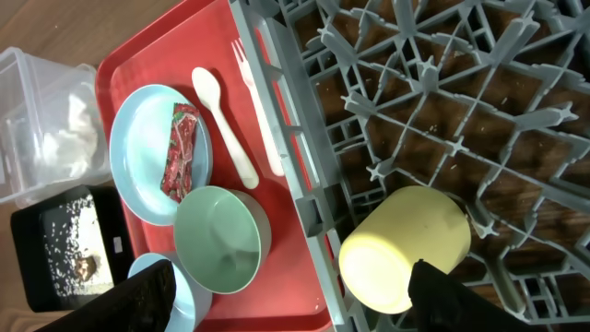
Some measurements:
Which is farther from the spot the photo was taken from, point 225,32 or the yellow cup at 405,249?

point 225,32

What distance separates point 436,77 from the camera?

around 206 millimetres

How far are the yellow cup at 405,249 and point 410,35 from each other?

around 179 millimetres

Find out if point 288,278 is farther than 800 millimetres from the camera
Return a boolean.

false

Please report the distance between the lens and point 94,221.

around 495 millimetres

